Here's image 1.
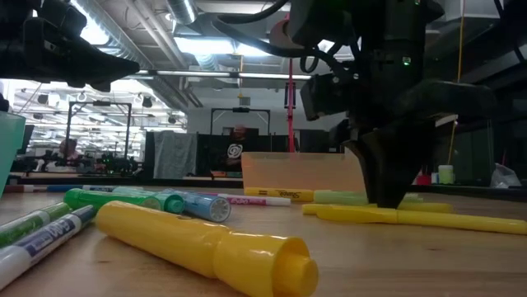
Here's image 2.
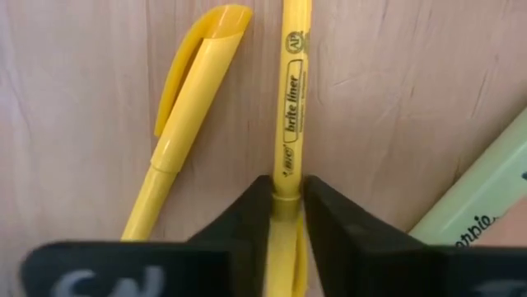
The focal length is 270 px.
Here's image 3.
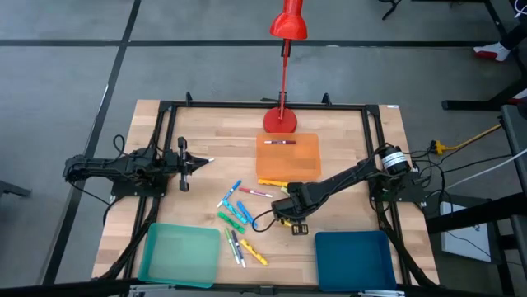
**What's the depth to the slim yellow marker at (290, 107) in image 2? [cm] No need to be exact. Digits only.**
9

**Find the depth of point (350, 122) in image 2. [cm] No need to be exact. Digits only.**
10

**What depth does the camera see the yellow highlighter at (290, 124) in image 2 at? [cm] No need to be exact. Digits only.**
9

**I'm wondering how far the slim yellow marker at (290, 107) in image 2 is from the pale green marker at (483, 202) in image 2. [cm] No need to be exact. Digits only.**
8

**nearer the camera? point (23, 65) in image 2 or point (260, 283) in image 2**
point (260, 283) in image 2

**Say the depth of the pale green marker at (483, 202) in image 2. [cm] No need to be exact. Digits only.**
9

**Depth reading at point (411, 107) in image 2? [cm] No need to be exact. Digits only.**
10

